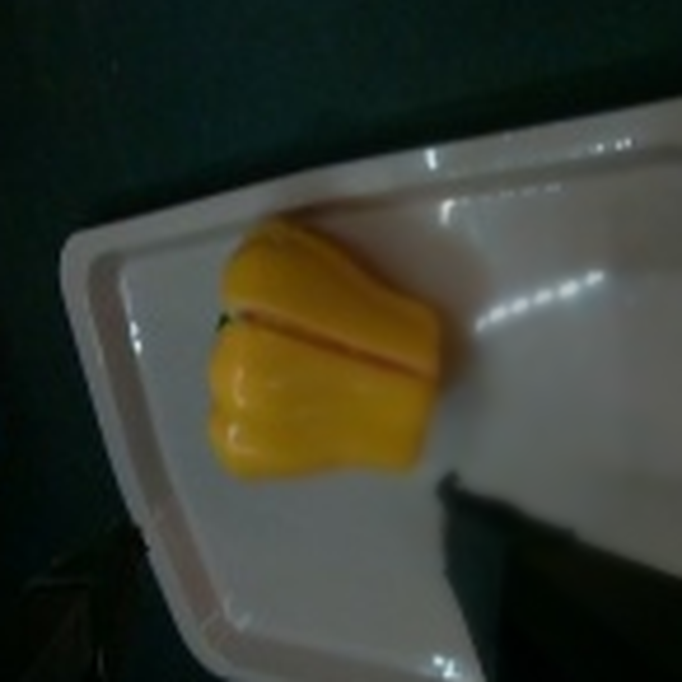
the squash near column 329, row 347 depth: 18.4 cm.
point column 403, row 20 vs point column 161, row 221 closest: Point column 403, row 20.
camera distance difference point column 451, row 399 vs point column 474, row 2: 4.2 cm.
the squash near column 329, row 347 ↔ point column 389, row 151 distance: 4.2 cm.
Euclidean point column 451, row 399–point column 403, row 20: 7.8 cm.
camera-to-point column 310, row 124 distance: 20.0 cm.
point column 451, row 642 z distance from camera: 24.6 cm.
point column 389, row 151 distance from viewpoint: 19.3 cm.
